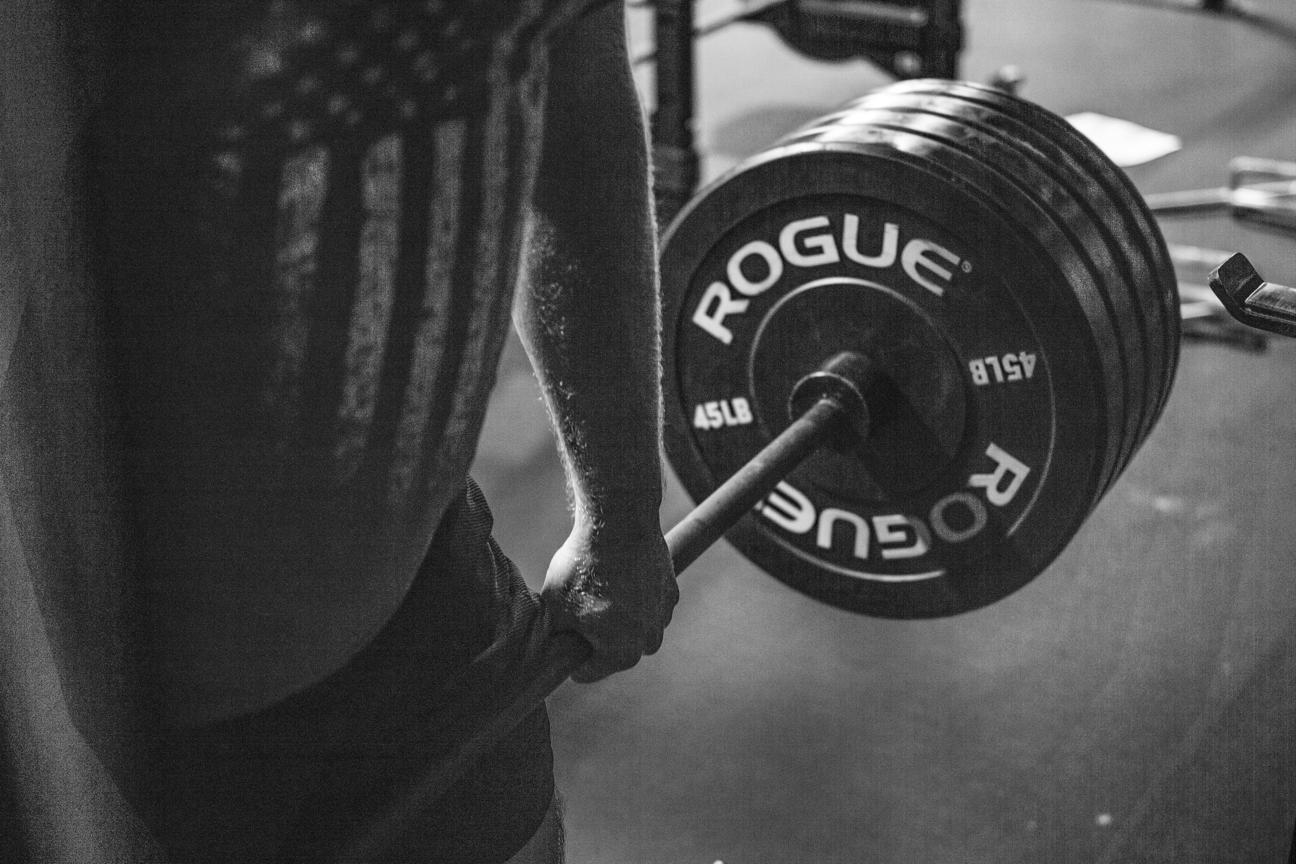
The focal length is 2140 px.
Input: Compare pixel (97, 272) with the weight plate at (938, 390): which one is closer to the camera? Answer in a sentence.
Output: In the comparison between pixel (97, 272) and the weight plate at (938, 390), the closer to the camera is pixel (97, 272).
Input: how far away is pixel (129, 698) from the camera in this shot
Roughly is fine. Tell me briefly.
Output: Pixel (129, 698) lies at roughly 1.2 m from the camera.
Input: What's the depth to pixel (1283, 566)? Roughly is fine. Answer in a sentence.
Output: From the viewpoint of this photo, pixel (1283, 566) is 2.4 m away.
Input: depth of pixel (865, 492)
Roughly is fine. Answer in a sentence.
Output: From the look of it, pixel (865, 492) is 1.9 m from the camera.
